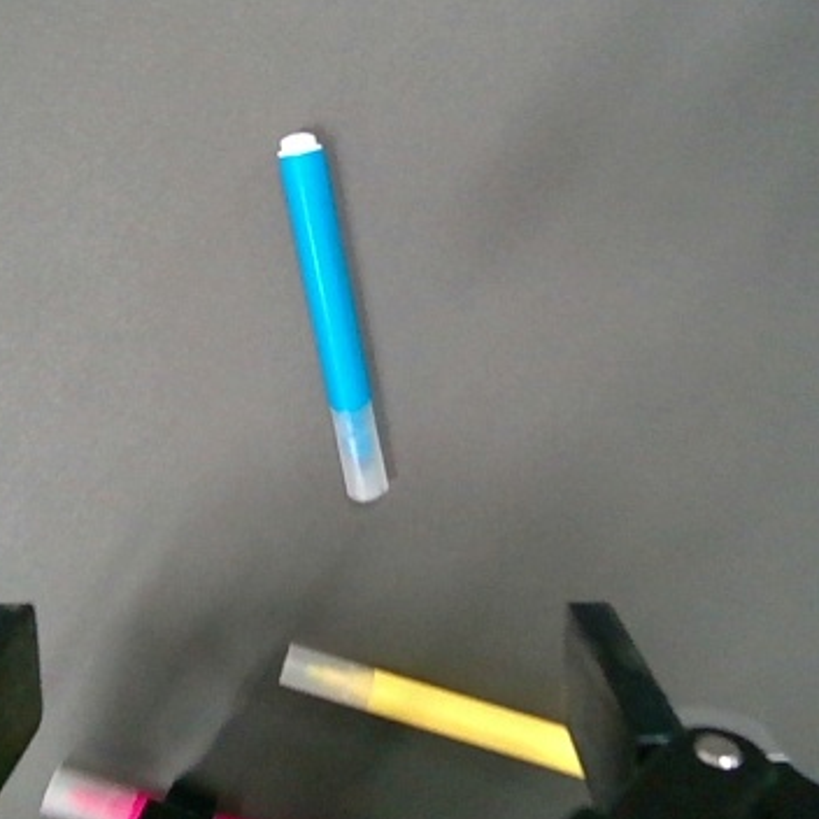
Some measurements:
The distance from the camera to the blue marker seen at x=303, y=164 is 305 millimetres.
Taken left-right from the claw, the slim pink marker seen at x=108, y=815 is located 82 millimetres to the left.
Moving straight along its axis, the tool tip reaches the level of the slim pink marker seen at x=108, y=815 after 179 millimetres.
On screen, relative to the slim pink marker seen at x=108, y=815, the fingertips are higher.
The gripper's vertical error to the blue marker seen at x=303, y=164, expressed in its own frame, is 95 millimetres up.
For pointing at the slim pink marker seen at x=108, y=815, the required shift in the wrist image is down.
